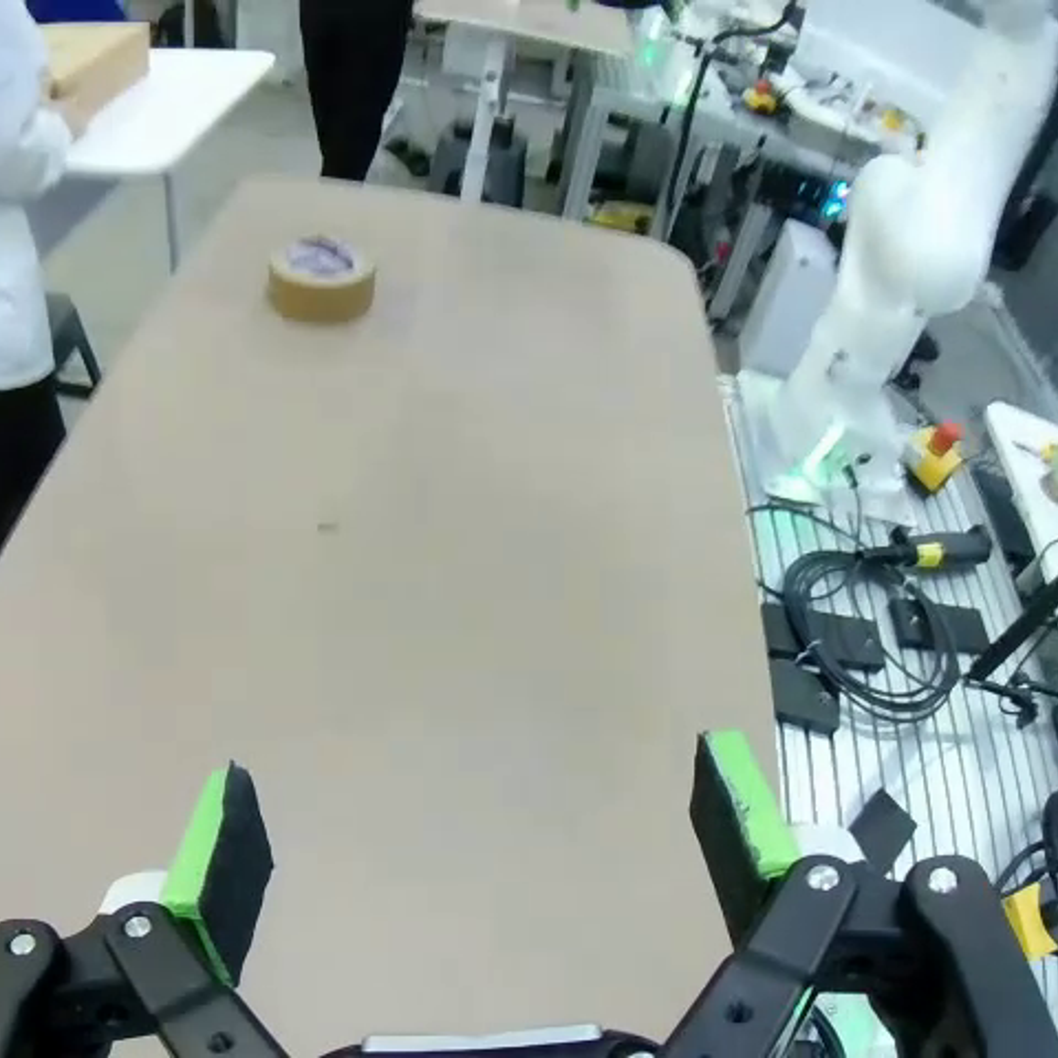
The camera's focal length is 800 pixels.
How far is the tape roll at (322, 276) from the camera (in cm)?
80.0
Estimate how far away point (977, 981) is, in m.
0.064
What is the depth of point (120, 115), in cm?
111.2
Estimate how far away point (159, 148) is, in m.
1.039
